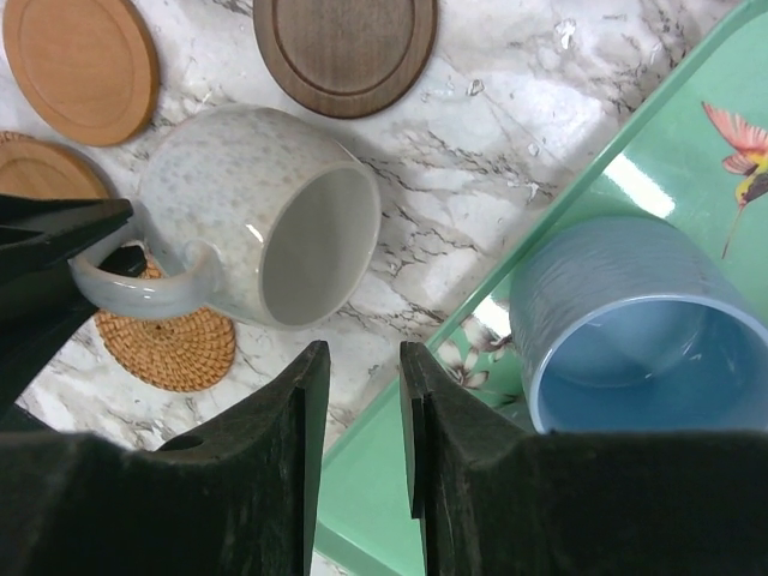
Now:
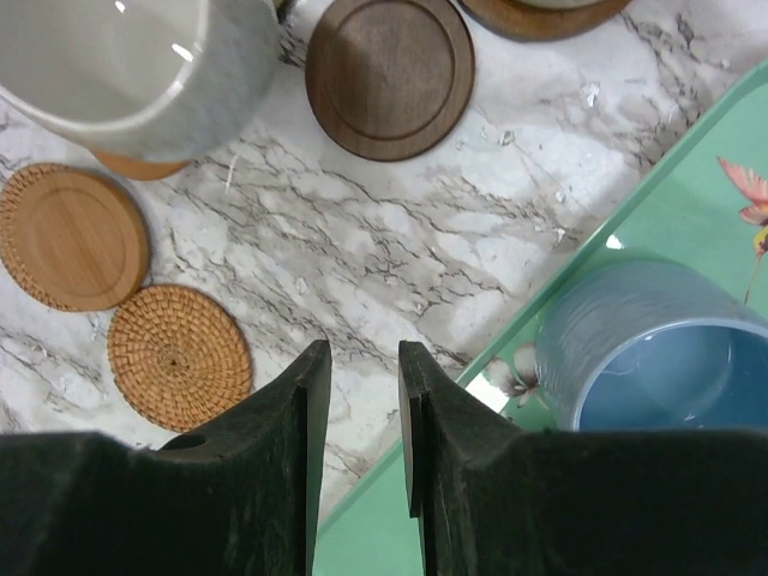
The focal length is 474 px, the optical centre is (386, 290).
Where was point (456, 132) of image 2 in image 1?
[421, 83]
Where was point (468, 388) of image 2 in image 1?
[445, 344]
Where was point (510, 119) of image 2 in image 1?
[478, 66]
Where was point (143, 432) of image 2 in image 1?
[139, 391]
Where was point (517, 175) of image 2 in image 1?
[488, 128]
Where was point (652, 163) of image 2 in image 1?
[631, 110]
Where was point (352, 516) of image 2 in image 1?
[342, 461]
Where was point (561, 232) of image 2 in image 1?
[534, 187]
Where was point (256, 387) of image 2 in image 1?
[240, 347]
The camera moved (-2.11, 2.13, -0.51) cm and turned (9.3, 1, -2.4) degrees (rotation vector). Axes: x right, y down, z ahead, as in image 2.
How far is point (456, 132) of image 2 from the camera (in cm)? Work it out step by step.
In image 1: (421, 83)
Lens distortion: small
With the camera's turn undone = (421, 83) rotated by (-9.3, -1, 2.4) degrees = (418, 171)
Shift in y = 171 - 132 = 39 px
Pixels from centre = 171 - 290 = -119 px
Depth = (focal length * move down - pixels from centre * move ahead) / shift = (474 * 2.13 - (-119) * (-0.51)) / 39 = (1009.62 - 60.69) / 39 = 948.93 / 39 = 24.3 cm
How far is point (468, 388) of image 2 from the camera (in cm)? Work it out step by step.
In image 1: (445, 344)
Lens distortion: small
With the camera's turn undone = (445, 344) rotated by (-9.3, -1, 2.4) degrees = (434, 426)
Shift in y = 426 - 388 = 38 px
Pixels from centre = 426 - 290 = 136 px
Depth = (focal length * move down - pixels from centre * move ahead) / shift = (474 * 2.13 - 136 * (-0.51)) / 38 = (1009.62 - (-69.36)) / 38 = 1078.98 / 38 = 28.4 cm
